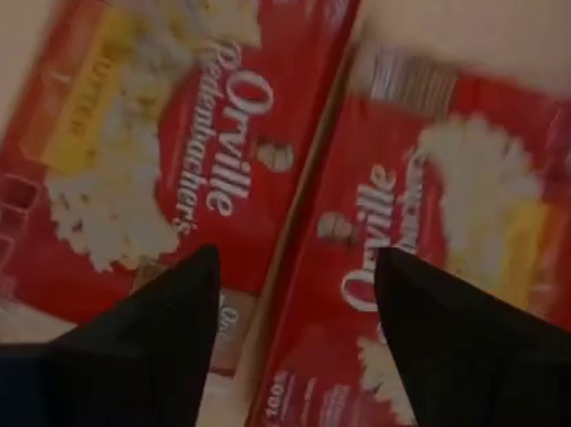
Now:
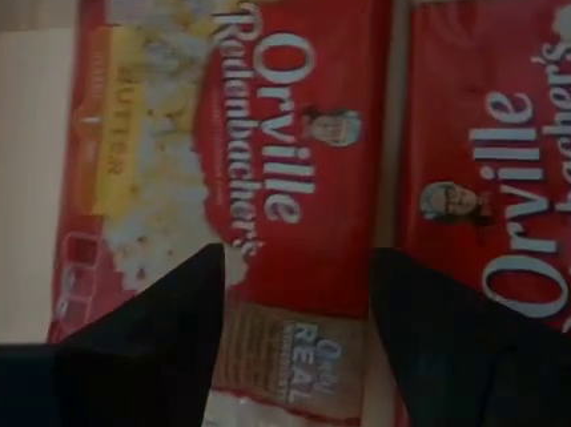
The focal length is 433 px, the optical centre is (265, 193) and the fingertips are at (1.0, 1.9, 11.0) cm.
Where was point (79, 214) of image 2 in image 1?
[23, 159]
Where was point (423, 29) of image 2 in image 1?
[347, 112]
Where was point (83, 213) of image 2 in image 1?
[28, 159]
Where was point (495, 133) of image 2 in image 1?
[372, 191]
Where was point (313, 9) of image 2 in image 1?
[281, 67]
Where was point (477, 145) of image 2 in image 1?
[360, 196]
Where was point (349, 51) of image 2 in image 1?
[297, 106]
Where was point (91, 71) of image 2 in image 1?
[73, 34]
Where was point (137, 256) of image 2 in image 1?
[78, 211]
